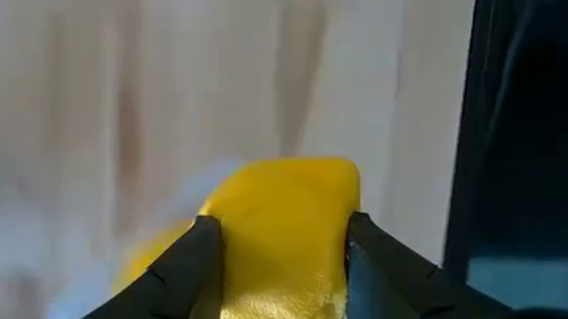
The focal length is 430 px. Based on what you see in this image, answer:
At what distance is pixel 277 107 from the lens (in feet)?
0.870

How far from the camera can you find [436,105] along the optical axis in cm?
29.3

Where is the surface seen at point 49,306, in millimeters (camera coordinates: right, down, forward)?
(-142, 89, 244)

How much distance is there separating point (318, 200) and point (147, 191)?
0.171m

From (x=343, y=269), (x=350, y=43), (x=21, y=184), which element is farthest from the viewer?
(x=350, y=43)

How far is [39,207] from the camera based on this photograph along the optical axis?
0.235 meters

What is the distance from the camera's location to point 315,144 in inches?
10.83

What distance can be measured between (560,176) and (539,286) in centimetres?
8.3

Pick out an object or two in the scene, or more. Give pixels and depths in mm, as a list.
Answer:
- yellow lemon [281, 208]: 103 mm

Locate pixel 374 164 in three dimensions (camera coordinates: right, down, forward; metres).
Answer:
(0.058, 0.004, 0.288)

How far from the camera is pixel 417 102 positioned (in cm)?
29.0

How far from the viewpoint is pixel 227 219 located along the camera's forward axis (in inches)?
4.00

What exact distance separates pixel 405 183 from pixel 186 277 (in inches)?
9.69

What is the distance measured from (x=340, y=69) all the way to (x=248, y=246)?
0.194 meters

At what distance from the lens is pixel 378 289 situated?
78 mm

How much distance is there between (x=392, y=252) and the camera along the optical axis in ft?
0.277

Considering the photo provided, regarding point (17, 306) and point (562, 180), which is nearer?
point (17, 306)

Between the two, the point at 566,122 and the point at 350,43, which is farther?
the point at 566,122
